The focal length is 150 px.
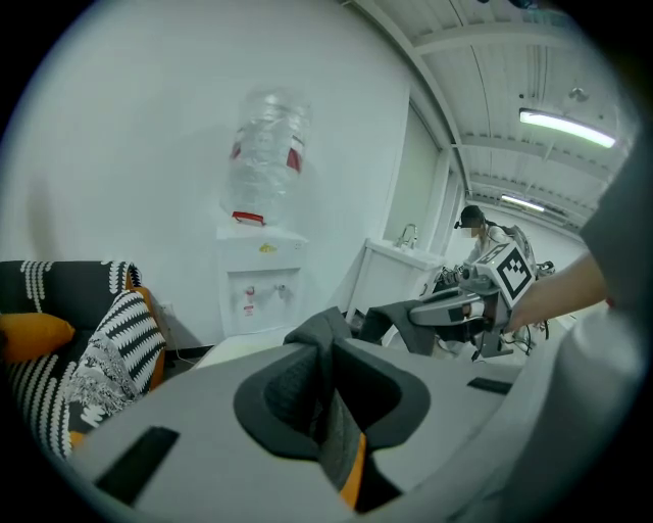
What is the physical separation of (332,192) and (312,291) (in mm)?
669

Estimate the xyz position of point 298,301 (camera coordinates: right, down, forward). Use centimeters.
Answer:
(-10.8, 17.5, 62.2)

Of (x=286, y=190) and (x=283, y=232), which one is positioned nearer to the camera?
(x=286, y=190)

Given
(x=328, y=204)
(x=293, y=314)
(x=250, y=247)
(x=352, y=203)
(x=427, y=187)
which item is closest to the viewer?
(x=250, y=247)

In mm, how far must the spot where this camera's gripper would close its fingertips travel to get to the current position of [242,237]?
386

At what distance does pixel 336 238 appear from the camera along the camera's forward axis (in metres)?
1.028

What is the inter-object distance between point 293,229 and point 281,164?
0.425 meters

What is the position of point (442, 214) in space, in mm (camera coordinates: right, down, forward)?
(2630, -1021, 2880)

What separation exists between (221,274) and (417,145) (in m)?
2.393

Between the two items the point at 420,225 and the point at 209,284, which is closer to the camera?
the point at 209,284

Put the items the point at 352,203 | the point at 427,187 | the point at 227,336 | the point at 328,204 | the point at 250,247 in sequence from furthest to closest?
1. the point at 427,187
2. the point at 352,203
3. the point at 328,204
4. the point at 227,336
5. the point at 250,247

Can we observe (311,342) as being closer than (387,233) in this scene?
Yes

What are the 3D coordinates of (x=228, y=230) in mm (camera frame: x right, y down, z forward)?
(-284, -87, 407)

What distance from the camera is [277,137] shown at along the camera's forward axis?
376mm

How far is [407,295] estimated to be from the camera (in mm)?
992

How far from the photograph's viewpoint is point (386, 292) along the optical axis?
3.698 feet

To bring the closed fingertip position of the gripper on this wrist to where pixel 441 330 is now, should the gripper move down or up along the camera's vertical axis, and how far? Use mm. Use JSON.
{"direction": "down", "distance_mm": 55}

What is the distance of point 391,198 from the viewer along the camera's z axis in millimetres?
1264

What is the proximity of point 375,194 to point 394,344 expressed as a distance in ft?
4.161

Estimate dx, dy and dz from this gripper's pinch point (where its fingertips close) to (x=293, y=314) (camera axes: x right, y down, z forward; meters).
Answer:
(-0.141, 0.179, 0.520)

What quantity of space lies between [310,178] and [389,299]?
3.287 ft

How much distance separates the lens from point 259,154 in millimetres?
379

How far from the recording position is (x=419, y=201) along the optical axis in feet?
6.439

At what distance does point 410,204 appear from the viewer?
5.847 feet

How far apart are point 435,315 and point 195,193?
2.731ft

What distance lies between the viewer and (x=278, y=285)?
536 millimetres

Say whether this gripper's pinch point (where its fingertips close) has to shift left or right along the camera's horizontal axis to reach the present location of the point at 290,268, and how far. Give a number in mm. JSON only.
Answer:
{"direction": "left", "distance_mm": 127}
